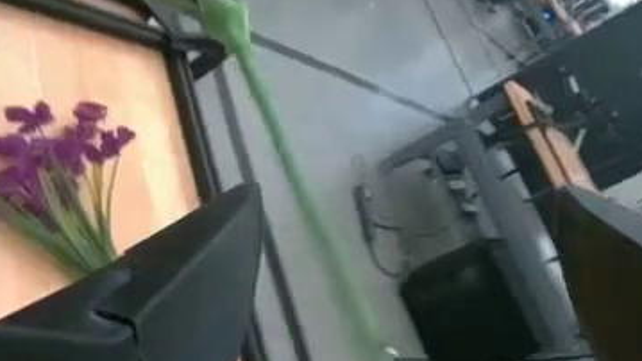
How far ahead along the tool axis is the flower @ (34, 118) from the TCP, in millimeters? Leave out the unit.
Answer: 338
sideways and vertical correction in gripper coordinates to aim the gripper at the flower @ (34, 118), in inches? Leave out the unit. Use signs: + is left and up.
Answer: 10.7, -4.6
